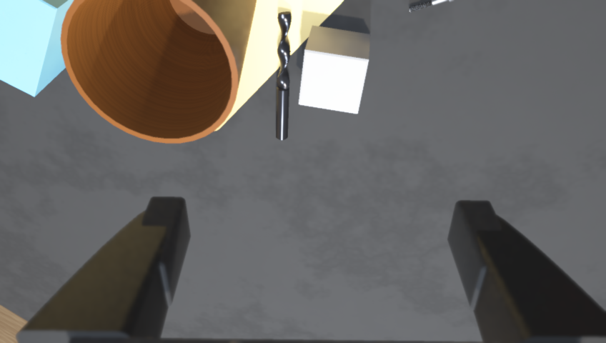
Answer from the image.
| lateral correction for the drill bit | left |
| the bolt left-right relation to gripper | right |
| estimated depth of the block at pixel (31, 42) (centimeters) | 31.5 |
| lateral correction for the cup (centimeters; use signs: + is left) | 9.3 |
